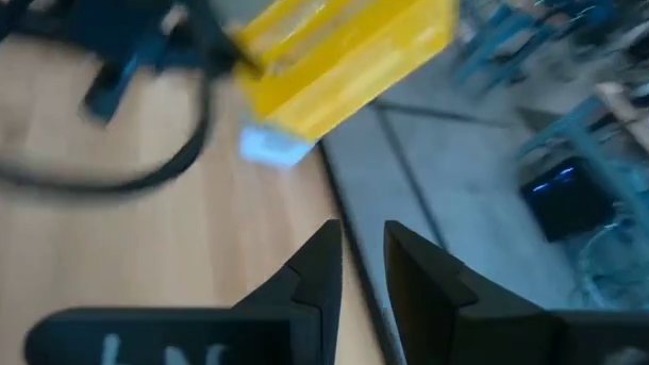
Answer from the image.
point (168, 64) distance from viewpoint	241 millimeters.
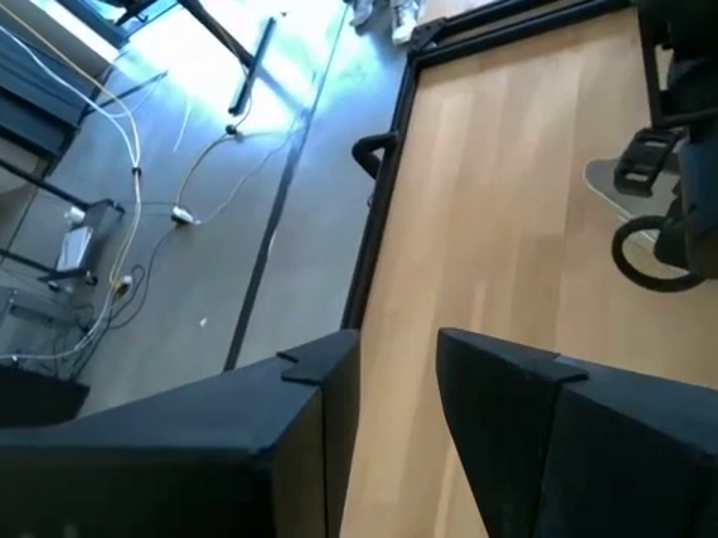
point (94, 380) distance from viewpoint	2123 millimeters.
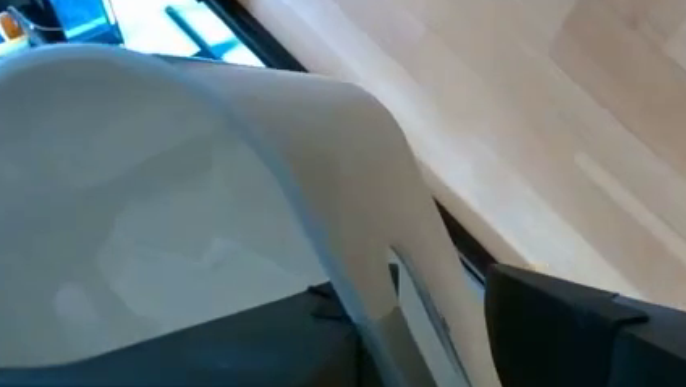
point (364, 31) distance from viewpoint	414 millimeters.
